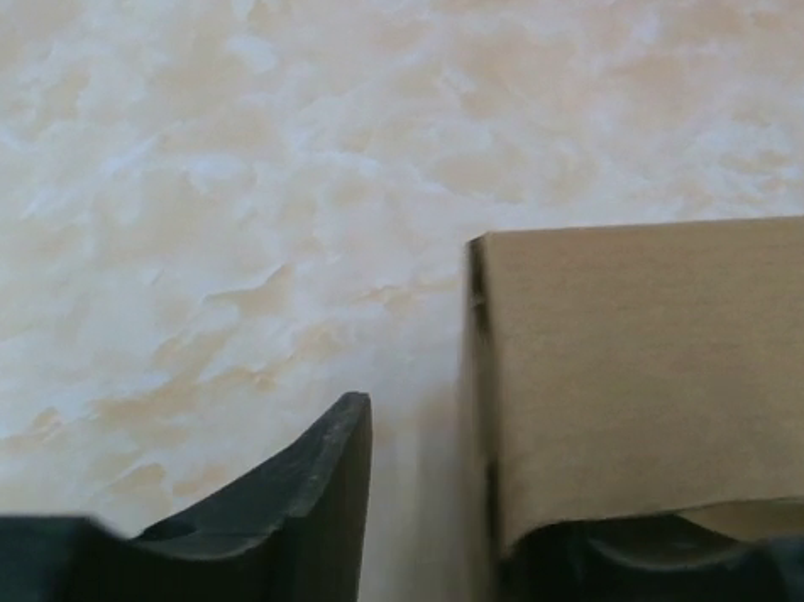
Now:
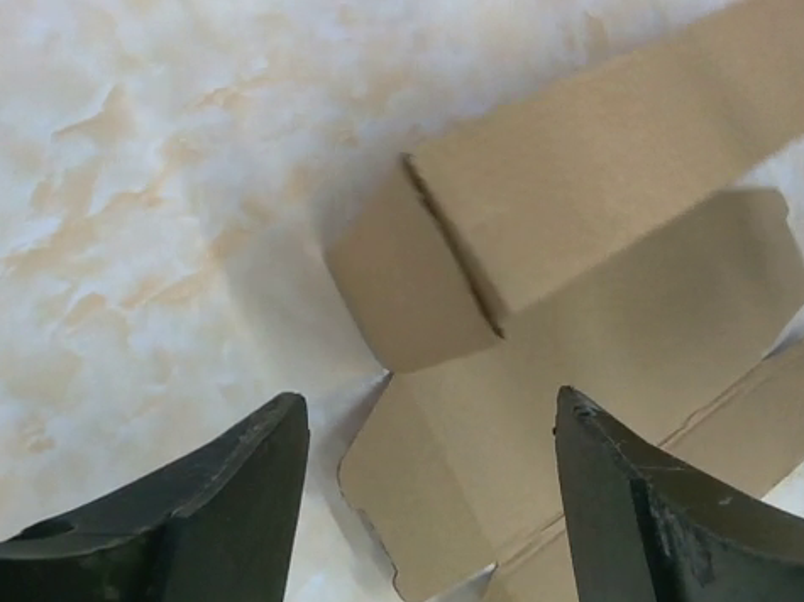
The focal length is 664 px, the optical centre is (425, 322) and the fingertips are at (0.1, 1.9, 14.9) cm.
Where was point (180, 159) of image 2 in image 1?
[314, 348]
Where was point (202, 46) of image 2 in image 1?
[389, 243]
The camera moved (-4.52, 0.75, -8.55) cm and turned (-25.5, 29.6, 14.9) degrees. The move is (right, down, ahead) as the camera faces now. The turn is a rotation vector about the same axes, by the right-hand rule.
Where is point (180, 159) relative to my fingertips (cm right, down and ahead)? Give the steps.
In image 1: (314, 348)
Lens distortion: small
With the camera's turn undone = (314, 348) rotated by (25.5, -29.6, -14.9) degrees = (-181, 93)
Disparity in x = -181 - 180 = -361 px
Pixels from centre = -181 - 425 = -606 px
Depth = (focal length * move right - pixels from centre * move ahead) / disparity = (664 * (-4.52) - (-606) * (-8.55)) / (-361) = (-3001.28 - 5181.3) / (-361) = -8182.58 / (-361) = 22.7 cm
Right of the camera = (x - centre x) * depth / focal length = (180 - 425) * 22.7 / 664 = -8.4 cm
Down from the camera = (y - centre y) * depth / focal length = (159 - 322) * 22.7 / 664 = -5.6 cm
Offset = (right, down, depth) - fingertips = (-8.4, -5.6, 22.7) - (0.1, 1.9, 14.9) = (-8.5, -7.5, 7.8) cm
Between the fingers? no
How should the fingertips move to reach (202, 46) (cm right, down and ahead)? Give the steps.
In image 1: (389, 243)
Lens distortion: small
With the camera's turn undone = (389, 243) rotated by (25.5, -29.6, -14.9) degrees = (-134, -84)
Disparity in x = -134 - 202 = -336 px
Pixels from centre = -134 - 425 = -559 px
Depth = (focal length * move right - pixels from centre * move ahead) / disparity = (664 * (-4.52) - (-559) * (-8.55)) / (-336) = (-3001.28 - 4779.45) / (-336) = -7780.73 / (-336) = 23.2 cm
Right of the camera ≈ -7.9 cm
Down from the camera ≈ -9.8 cm
Offset = (right, down, depth) - fingertips = (-7.9, -9.8, 23.2) - (0.1, 1.9, 14.9) = (-8.0, -11.7, 8.3) cm
Between the fingers? no
